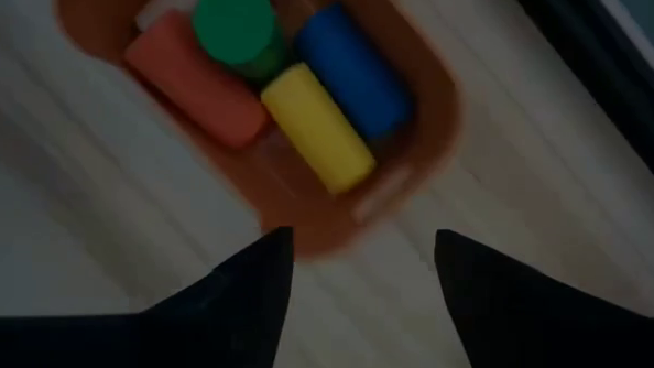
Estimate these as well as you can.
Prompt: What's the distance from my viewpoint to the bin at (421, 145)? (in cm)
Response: The bin at (421, 145) sits 16.1cm from the camera.

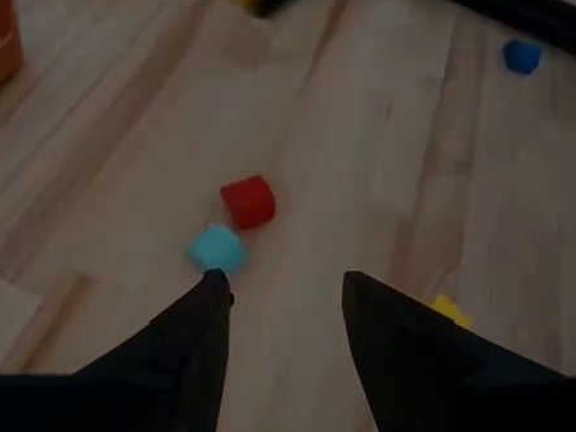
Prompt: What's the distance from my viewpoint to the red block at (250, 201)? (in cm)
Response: The red block at (250, 201) sits 31.1cm from the camera.

